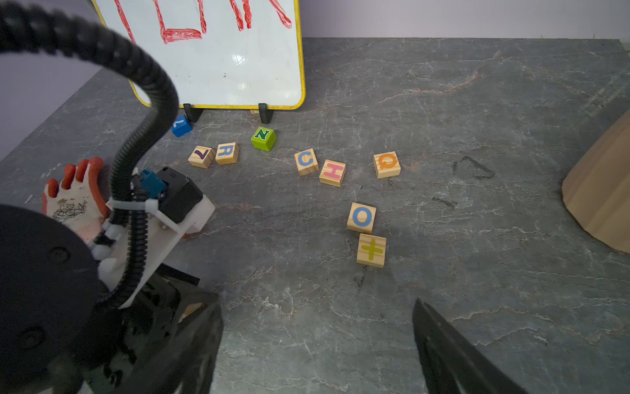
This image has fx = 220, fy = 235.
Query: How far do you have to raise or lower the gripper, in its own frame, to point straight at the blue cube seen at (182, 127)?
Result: 0.007 meters up
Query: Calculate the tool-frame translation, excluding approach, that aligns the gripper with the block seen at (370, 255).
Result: 0.059 meters right, 0.080 meters down
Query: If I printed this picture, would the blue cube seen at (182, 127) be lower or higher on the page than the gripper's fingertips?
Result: higher
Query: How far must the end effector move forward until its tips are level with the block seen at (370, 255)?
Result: 0.128 meters
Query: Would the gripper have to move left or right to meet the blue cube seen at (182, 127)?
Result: left
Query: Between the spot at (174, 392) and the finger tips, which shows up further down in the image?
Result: the spot at (174, 392)
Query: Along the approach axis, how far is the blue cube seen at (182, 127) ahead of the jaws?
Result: 0.339 meters
